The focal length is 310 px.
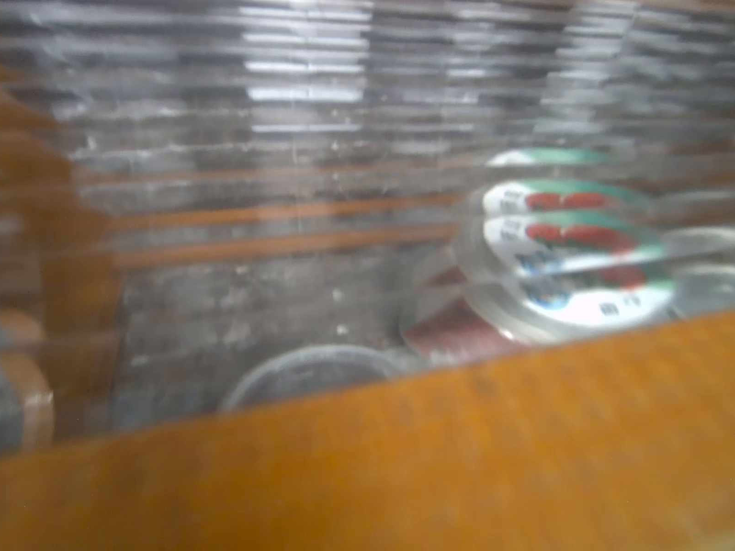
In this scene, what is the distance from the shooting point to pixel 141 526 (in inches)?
2.19

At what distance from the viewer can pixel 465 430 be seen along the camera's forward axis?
5.9cm

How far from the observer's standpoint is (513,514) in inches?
2.82

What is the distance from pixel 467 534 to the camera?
0.061m

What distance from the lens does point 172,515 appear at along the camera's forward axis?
0.063 meters

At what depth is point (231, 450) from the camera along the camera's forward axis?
55 mm

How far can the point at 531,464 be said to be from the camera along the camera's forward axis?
0.181ft
